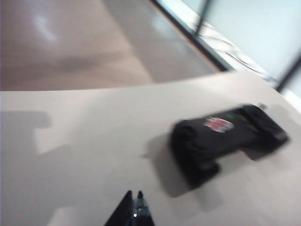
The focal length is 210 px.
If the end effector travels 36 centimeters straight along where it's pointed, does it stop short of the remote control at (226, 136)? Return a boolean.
False

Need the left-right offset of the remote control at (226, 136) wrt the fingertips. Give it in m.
0.136 meters right

